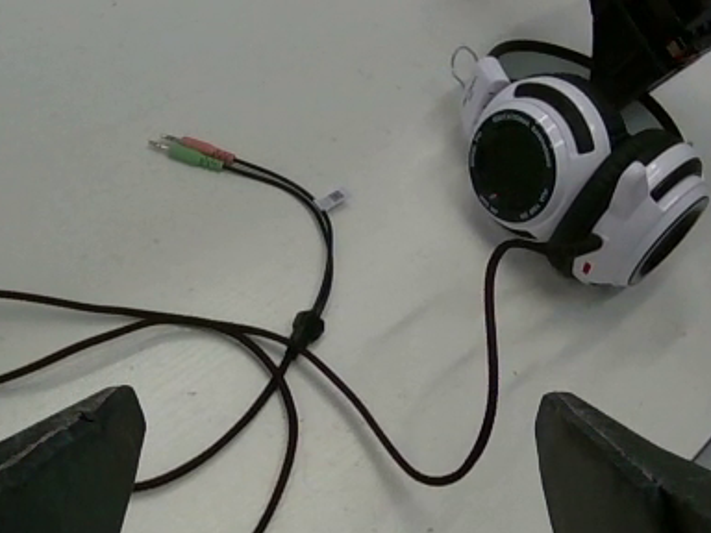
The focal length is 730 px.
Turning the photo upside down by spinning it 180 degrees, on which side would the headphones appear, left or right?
left
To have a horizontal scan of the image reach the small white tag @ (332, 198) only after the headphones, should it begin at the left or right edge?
right
